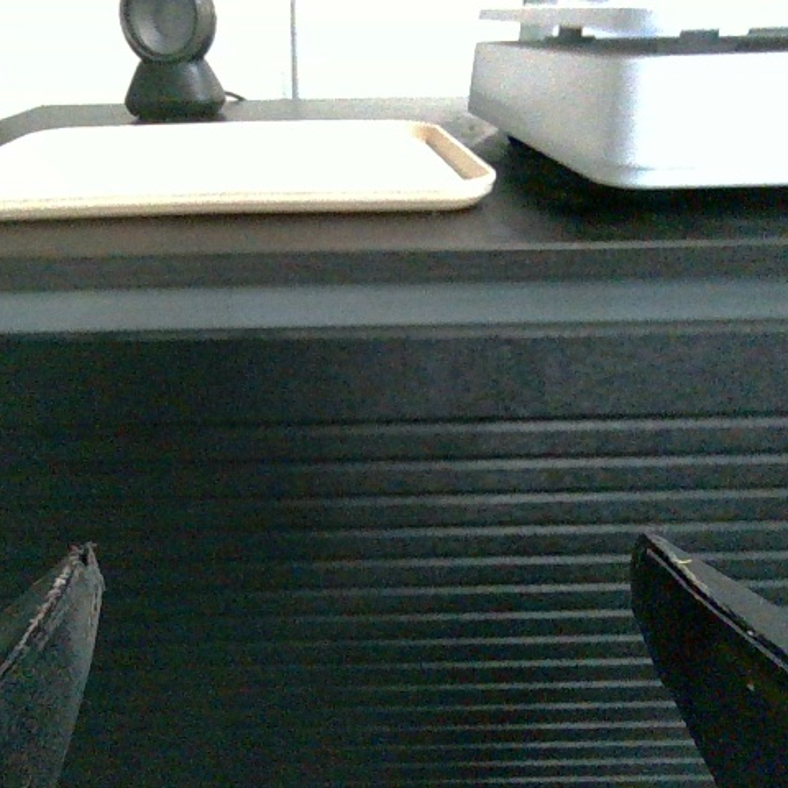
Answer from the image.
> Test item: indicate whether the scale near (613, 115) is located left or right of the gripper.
Right
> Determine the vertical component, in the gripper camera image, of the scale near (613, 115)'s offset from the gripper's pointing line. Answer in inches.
Up: 1.4 in
